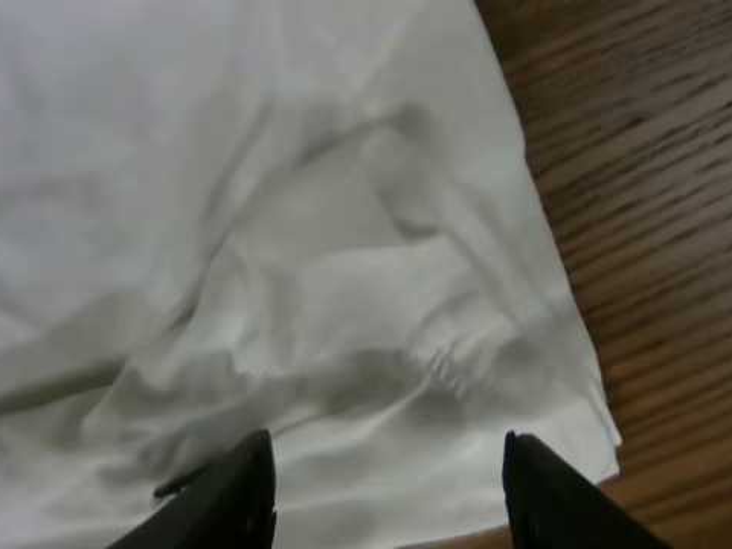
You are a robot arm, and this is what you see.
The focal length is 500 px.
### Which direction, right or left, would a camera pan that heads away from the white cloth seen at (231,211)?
right

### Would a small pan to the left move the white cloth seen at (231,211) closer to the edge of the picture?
no

